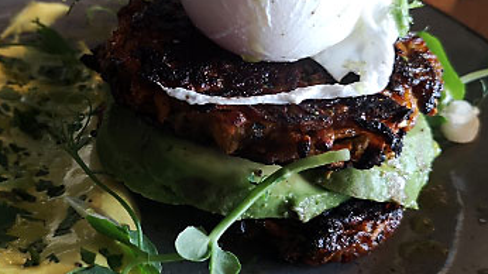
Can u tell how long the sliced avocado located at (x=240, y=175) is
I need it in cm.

9.0 cm

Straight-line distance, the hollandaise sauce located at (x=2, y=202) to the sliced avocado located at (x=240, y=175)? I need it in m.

0.066 m

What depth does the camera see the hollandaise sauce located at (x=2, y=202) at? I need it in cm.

36.1 cm

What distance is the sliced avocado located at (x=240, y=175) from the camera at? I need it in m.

0.358 m

